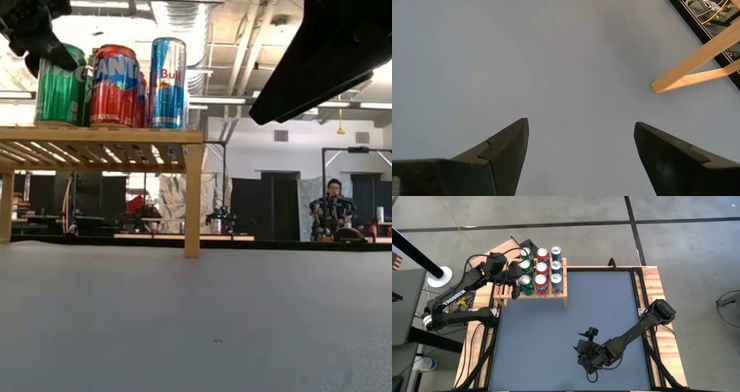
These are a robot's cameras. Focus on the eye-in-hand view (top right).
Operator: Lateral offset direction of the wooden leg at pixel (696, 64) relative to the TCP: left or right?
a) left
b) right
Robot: b
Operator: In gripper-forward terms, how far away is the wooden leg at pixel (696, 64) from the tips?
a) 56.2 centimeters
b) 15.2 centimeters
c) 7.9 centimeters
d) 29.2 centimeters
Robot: b
